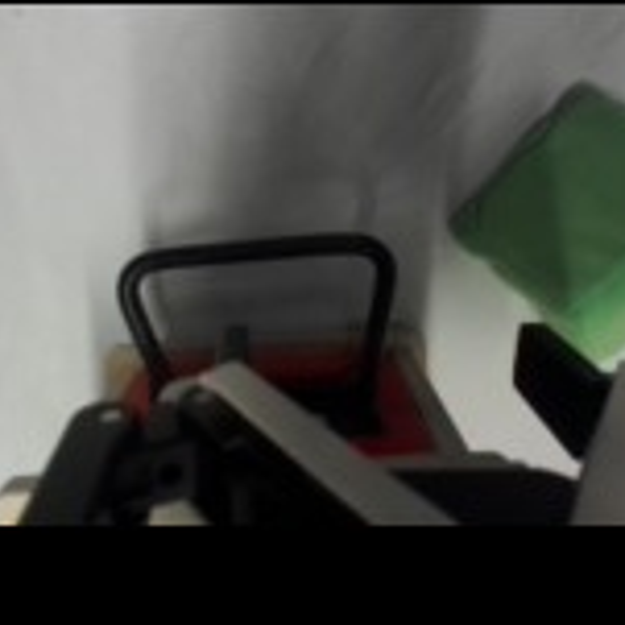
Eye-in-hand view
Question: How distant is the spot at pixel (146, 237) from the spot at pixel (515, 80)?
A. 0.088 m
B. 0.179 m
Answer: B

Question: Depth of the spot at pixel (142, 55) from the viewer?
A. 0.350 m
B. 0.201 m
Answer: B

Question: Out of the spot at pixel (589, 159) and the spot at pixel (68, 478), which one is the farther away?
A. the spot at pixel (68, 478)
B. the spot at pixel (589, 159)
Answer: B

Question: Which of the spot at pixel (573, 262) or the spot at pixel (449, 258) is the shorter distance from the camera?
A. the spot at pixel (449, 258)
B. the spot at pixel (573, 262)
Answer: B

